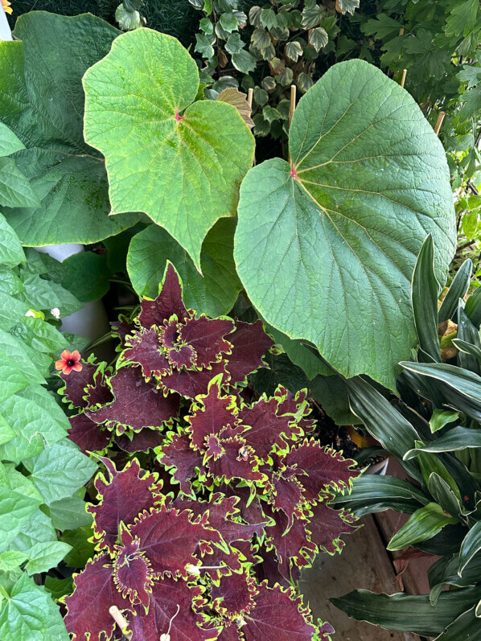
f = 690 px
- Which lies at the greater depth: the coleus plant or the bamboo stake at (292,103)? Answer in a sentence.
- The more distant is the bamboo stake.
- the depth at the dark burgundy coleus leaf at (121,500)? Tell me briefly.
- Roughly 69.7 cm.
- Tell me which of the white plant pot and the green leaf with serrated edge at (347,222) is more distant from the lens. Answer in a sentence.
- My answer is the white plant pot.
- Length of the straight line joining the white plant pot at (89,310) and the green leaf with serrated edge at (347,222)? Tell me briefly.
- Just about 39.7 cm.
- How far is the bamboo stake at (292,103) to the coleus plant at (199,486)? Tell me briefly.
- Roughly 49.3 cm.
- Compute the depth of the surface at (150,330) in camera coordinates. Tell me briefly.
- About 76.5 cm.
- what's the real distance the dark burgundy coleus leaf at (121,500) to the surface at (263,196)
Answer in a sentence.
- It comes to 36.0 cm.
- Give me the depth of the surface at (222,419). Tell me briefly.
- 73.4 cm, roughly.
